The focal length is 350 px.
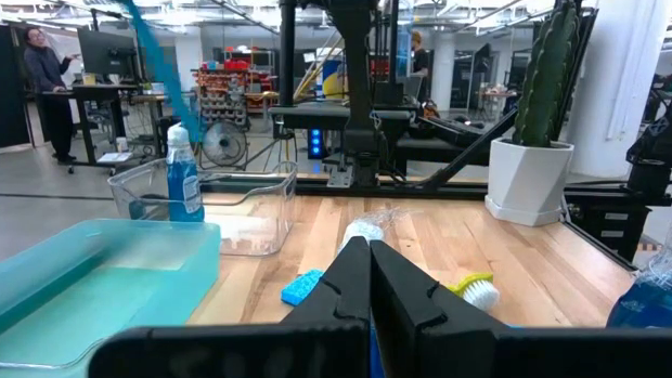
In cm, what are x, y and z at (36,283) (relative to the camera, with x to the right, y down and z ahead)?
(-34.9, 11.0, 40.8)

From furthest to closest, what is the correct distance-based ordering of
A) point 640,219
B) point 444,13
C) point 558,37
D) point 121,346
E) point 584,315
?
point 444,13 > point 640,219 > point 558,37 > point 584,315 > point 121,346

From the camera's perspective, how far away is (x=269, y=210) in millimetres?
547

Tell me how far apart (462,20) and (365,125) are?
407.7 centimetres

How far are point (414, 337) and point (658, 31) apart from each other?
170.41 inches

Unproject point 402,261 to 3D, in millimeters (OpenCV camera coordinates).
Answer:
(16, 18, 86)

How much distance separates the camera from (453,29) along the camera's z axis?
408.1 centimetres

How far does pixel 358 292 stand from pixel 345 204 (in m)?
0.688

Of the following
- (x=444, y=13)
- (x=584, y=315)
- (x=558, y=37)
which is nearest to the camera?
(x=584, y=315)

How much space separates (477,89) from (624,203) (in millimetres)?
3406

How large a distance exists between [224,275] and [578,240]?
59.1cm

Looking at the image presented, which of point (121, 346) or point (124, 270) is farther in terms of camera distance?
point (124, 270)

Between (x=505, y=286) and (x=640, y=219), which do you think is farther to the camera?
(x=640, y=219)

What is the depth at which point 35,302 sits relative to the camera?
0.405 meters

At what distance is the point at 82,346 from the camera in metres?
0.360

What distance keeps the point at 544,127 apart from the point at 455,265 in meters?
0.363

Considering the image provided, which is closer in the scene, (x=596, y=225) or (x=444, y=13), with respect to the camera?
(x=596, y=225)

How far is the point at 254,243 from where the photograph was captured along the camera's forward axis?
54.4cm

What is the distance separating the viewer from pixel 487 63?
3.970 metres

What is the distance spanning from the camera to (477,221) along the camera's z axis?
2.238 ft

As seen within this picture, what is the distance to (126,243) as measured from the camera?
487 millimetres

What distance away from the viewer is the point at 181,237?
18.48 inches

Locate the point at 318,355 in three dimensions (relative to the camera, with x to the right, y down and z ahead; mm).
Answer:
(-2, 17, 36)
